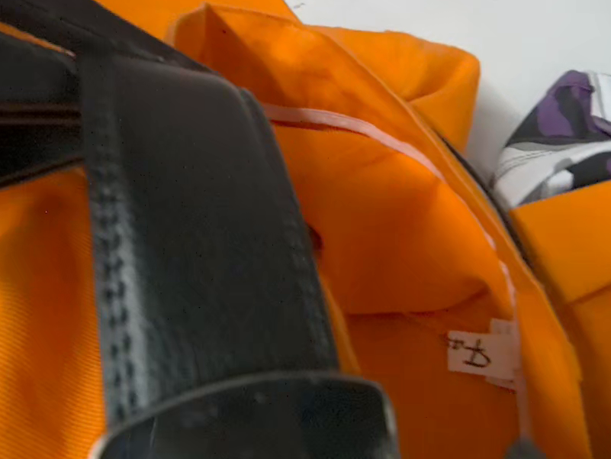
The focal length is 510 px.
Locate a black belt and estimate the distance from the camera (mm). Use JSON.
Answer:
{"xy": [195, 237], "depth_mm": 81}

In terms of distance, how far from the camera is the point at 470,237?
221 mm

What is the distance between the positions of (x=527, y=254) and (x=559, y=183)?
40 mm

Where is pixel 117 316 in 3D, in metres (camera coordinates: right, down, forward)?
(-0.026, 0.011, 0.074)

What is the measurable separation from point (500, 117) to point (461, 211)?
143mm

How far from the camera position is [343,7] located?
389mm

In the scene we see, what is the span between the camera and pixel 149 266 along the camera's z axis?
0.077 m

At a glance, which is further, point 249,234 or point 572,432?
point 572,432

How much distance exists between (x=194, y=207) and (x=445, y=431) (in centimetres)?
17.0

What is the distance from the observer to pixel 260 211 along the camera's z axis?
0.288 feet

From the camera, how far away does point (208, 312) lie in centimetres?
7.6

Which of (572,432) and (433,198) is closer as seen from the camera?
(572,432)

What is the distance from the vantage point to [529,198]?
0.240m

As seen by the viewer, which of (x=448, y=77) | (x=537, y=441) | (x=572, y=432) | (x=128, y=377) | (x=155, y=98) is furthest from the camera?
(x=448, y=77)

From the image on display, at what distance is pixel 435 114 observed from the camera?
24.7 centimetres

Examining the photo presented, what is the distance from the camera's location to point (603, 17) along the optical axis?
37.2 cm

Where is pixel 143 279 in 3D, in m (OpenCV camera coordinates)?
(-0.023, 0.006, 0.075)

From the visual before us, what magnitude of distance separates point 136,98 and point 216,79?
1.8cm
